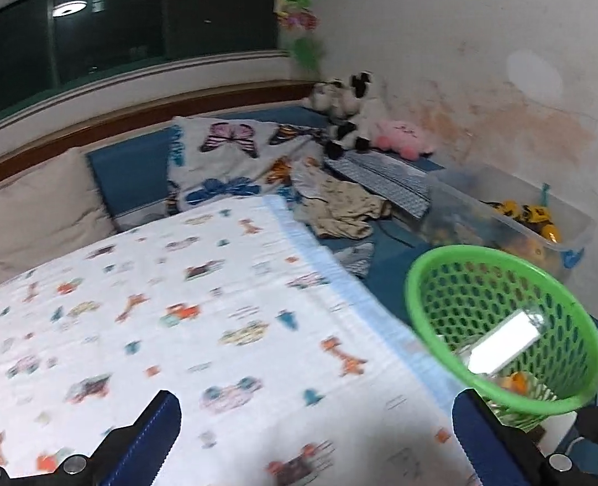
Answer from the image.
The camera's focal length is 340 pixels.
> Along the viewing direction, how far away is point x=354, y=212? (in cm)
about 111.9 cm
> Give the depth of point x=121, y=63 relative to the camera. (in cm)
about 156.7 cm
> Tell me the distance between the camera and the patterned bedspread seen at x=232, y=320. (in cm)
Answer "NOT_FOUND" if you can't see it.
about 34.6 cm
